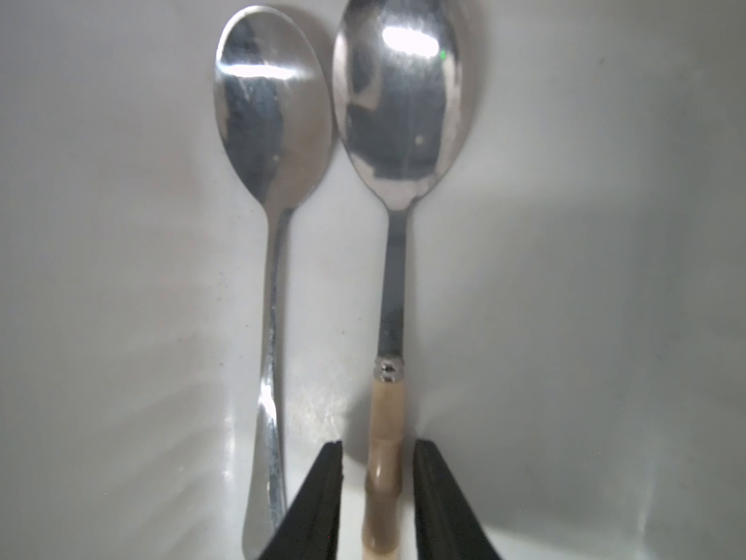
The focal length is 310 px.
the spoon at (x=271, y=92) offset from the jaw tips along pointing direction = 2.7 cm
shift to point the gripper at the spoon at (x=271, y=92) = Left 2.8 cm, up 9.2 cm
